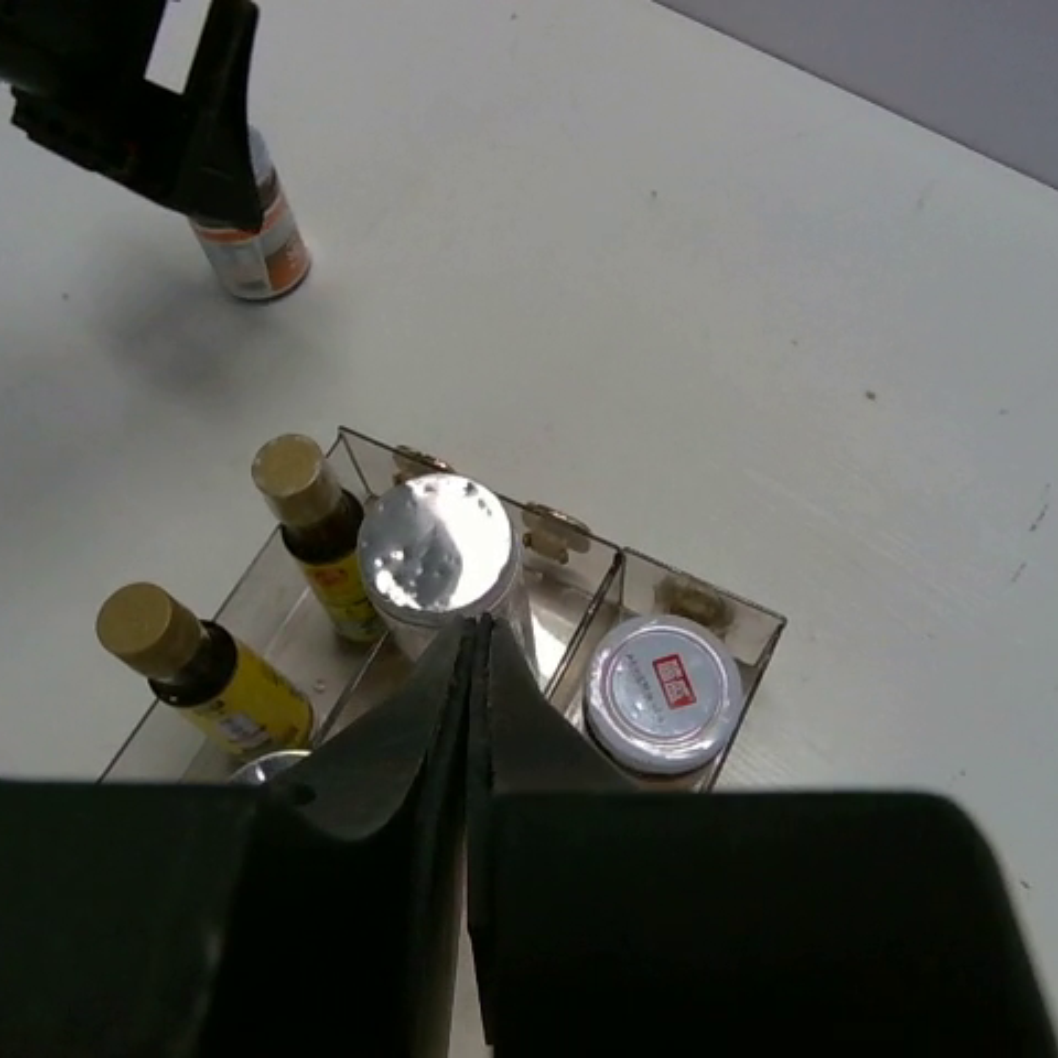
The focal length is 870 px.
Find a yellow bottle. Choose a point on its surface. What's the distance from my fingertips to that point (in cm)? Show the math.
Where the fingertips would meet: at (479, 638), depth ≈ 14.9 cm
Yellow bottle: at (203, 673), depth ≈ 33.0 cm
Forward = object depth - fingertip depth = 33.0 - 14.9 = 18.1 cm
Right of the fingertips ≈ -11.3 cm
Down from the fingertips ≈ 3.4 cm
Straight-line distance = √(forward² + right² + down²) = √(18.1² + (-11.3)² + 3.4²) = 21.6 cm
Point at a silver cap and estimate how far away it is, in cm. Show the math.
Position in the image: (664, 706)
Opposite edges: (663, 616), (663, 774)
Span in pixels = 774 - 616 = 158 px
Actual span ≈ 6.2 cm
Distance from the camera = focal length × actual span / span in pixels = 870 × 6.2 / 158 = 34.1 cm
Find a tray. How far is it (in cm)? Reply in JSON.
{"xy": [298, 638], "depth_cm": 46.2}
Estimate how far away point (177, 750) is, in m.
0.439
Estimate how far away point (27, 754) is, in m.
0.445
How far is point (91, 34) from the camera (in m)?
0.368
